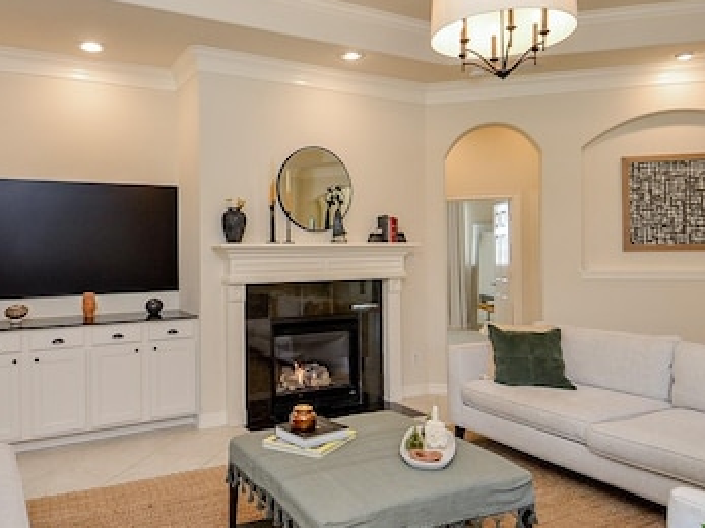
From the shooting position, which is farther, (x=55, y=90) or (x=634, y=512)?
(x=55, y=90)

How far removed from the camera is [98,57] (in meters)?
4.93

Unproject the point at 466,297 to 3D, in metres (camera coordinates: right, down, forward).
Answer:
(1.61, 0.49, 9.01)

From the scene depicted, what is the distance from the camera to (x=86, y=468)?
13.1ft

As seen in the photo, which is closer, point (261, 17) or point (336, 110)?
point (261, 17)

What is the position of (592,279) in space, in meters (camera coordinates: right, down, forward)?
(2.16, 0.14, 5.74)

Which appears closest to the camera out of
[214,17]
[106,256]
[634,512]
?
[634,512]

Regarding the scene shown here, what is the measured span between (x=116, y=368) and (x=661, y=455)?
11.8 ft

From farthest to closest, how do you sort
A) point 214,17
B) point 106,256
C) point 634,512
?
1. point 106,256
2. point 214,17
3. point 634,512

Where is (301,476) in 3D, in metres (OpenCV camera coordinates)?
(-0.21, 0.86, 2.49)

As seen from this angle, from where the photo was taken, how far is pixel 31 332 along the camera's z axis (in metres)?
4.25

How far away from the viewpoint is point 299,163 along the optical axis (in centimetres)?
529

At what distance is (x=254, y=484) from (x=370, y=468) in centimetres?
53

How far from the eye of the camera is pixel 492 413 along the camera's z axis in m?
4.11

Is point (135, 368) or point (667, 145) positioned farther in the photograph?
point (667, 145)

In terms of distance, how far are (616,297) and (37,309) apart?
4.94m

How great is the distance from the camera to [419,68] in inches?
211

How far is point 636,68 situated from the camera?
5491mm

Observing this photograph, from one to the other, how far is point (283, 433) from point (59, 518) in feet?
4.51

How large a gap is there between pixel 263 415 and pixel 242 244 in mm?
1411

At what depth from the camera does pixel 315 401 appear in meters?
5.31

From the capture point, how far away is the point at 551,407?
12.3ft

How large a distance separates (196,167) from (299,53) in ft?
4.04
